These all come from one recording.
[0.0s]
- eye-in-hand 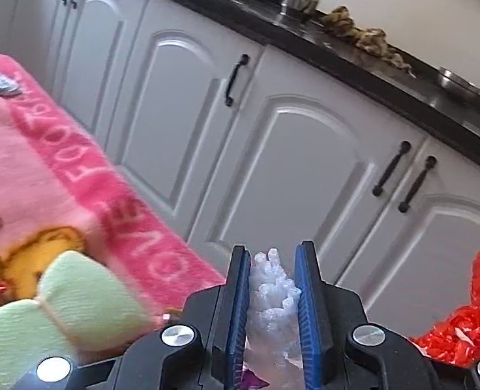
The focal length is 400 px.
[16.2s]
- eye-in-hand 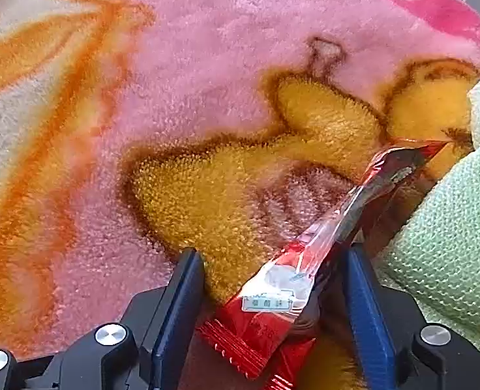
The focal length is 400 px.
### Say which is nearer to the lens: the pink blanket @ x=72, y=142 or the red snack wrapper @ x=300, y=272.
The red snack wrapper.

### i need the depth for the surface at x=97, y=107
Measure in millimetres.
158 mm.

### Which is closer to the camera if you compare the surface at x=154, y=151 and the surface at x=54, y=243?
The surface at x=54, y=243.

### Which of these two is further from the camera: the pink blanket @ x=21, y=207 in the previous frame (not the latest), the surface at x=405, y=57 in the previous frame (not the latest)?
The surface at x=405, y=57 in the previous frame (not the latest).

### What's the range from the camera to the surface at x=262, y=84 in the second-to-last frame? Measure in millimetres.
853 mm.

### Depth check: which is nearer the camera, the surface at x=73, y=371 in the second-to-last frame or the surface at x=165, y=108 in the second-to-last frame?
The surface at x=73, y=371 in the second-to-last frame.

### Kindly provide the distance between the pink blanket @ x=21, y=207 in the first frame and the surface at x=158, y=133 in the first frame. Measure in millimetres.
739 mm.

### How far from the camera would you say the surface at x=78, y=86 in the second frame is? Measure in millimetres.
164 mm.

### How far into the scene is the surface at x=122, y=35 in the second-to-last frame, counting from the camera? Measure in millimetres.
1064 mm.

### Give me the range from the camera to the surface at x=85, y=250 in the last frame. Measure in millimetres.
123 mm.

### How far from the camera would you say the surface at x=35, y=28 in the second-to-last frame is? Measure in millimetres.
1328 mm.

